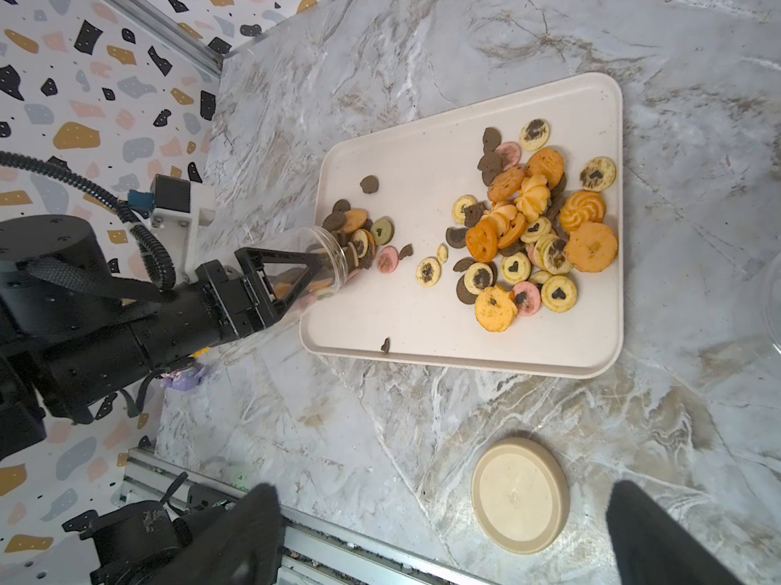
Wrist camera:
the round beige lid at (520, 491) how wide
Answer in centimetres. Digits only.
8.4
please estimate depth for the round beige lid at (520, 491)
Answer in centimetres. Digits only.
30.7
